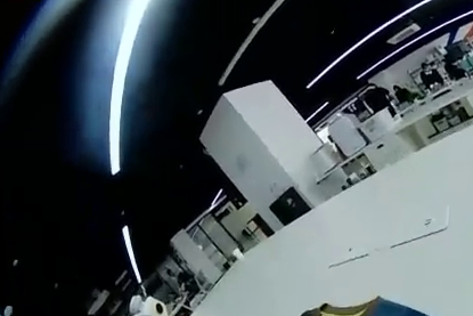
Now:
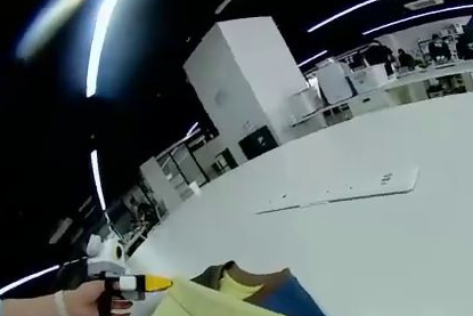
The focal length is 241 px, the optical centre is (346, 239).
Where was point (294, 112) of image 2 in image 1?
[316, 170]
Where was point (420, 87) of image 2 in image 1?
[425, 122]
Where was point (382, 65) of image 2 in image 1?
[386, 109]
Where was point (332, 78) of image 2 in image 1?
[344, 131]
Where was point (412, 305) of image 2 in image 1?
[465, 294]
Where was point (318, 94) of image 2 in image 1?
[334, 148]
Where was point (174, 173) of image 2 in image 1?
[206, 243]
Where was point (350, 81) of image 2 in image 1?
[361, 132]
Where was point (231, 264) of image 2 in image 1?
[325, 305]
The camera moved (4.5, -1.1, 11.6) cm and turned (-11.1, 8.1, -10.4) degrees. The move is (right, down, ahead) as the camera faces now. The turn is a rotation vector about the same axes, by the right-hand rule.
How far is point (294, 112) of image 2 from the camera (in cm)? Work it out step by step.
In image 1: (316, 170)
Lens distortion: too large to triangulate
Depth by eye ≈ 229.5 cm
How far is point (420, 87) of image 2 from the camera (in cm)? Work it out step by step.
In image 1: (425, 122)
Lens distortion: too large to triangulate
Depth by eye ≈ 341.1 cm
